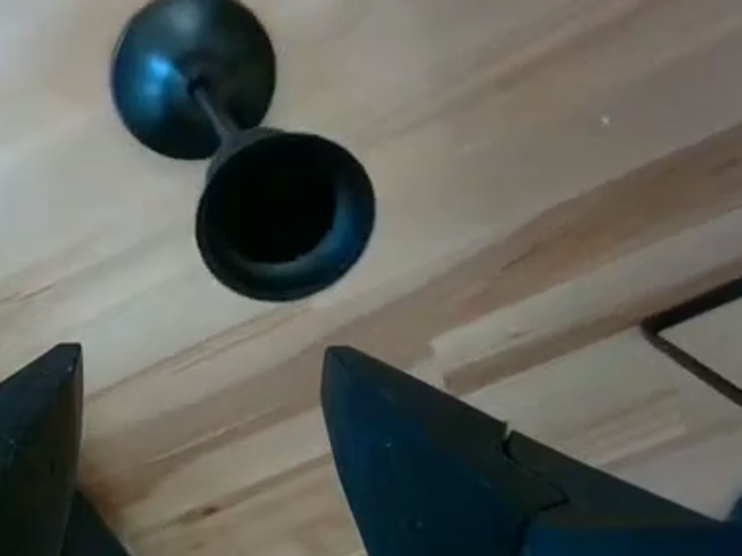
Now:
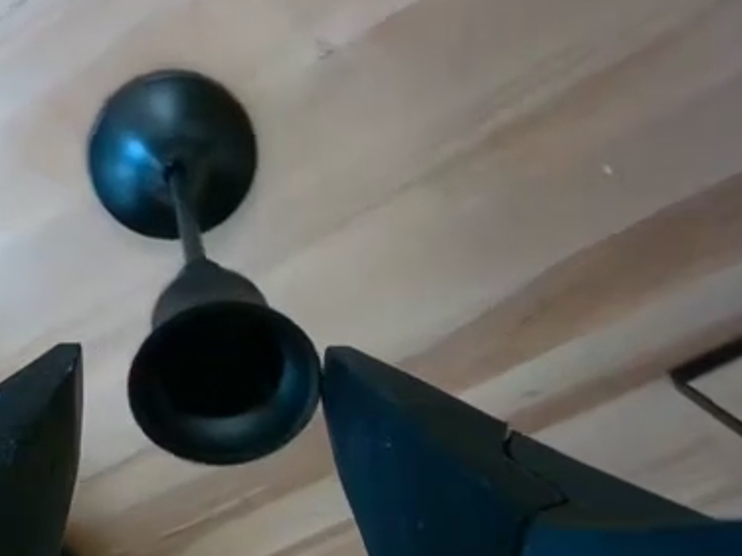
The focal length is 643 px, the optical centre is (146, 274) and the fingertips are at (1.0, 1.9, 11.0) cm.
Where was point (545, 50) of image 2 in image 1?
out of view
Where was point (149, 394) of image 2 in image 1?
[212, 237]
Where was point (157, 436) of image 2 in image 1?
[223, 274]
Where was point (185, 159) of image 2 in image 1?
[210, 74]
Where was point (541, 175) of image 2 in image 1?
[544, 119]
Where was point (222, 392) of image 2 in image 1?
[279, 242]
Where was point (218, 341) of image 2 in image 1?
[275, 183]
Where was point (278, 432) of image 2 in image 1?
[322, 280]
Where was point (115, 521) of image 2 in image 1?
[105, 445]
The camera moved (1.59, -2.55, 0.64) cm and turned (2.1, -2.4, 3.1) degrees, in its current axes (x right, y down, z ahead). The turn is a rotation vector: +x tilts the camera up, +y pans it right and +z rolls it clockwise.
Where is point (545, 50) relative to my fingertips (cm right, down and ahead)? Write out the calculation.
Same point in image 1: out of view, so can't triangulate
Depth ≈ 24.6 cm
Right of the camera ≈ 15.5 cm
Down from the camera ≈ -8.7 cm
From the fingertips = (right, down, depth) - fingertips = (15.5, -8.7, 24.6) - (1.0, 1.9, 11.0) = (14.5, -10.6, 13.6) cm
Between the fingers? no
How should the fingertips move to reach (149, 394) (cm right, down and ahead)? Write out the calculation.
Same point in image 1: (212, 237)
Lens distortion: small
With the camera's turn undone = (212, 237) rotated by (-2.1, 2.4, -3.1) degrees = (238, 256)
Parallax in y = 256 - 394 = -138 px
Pixels from centre = 256 - 274 = -18 px
Depth = (focal length × move down - pixels from centre × move ahead) / parallax = (643 × (-2.55) - (-18) × 0.64) / (-138) = (-1639.65 - (-11.52)) / (-138) = -1628.13 / (-138) = 11.8 cm
Right of the camera = (x - centre x) × depth / focal length = (149 - 146) × 11.8 / 643 = 0.1 cm
Down from the camera = (y - centre y) × depth / focal length = (394 - 274) × 11.8 / 643 = 2.2 cm
From the fingertips = (right, down, depth) - fingertips = (0.1, 2.2, 11.8) - (1.0, 1.9, 11.0) = (-0.9, 0.3, 0.8) cm
Between the fingers? maybe
